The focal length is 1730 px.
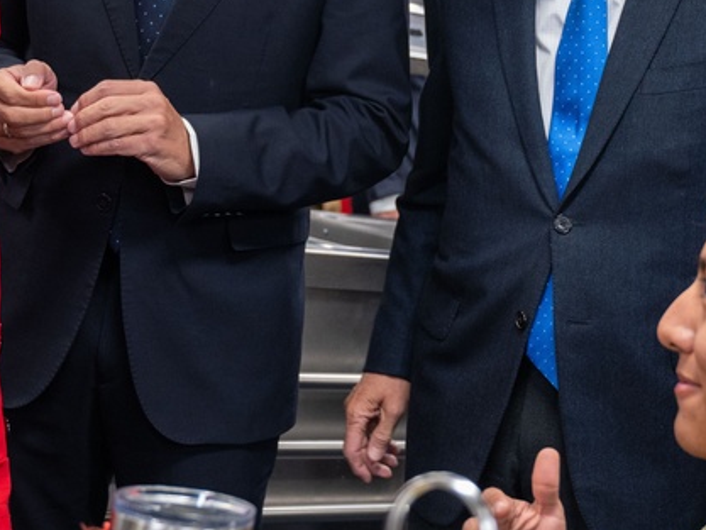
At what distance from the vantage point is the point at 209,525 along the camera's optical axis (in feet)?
3.62

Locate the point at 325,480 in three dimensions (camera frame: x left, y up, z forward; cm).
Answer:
(5, -43, 348)

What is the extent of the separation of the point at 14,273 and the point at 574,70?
0.85m

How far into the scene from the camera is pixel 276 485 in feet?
11.2

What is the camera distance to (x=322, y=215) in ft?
14.2

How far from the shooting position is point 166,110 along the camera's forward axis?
2.28m

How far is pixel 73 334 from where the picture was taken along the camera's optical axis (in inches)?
95.2

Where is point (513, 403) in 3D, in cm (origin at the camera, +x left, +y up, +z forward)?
(-22, -19, 238)

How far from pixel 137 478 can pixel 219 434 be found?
13cm

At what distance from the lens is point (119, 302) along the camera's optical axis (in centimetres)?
243

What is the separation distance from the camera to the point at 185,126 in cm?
232

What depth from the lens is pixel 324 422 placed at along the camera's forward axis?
136 inches

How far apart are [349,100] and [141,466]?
1.96 ft

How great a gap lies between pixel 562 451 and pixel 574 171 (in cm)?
38

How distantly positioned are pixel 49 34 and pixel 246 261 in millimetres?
436

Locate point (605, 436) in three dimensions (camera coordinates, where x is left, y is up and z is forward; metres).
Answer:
(-0.34, -0.23, 2.31)

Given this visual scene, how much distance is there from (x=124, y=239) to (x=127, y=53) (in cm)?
27

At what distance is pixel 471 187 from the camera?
8.03ft
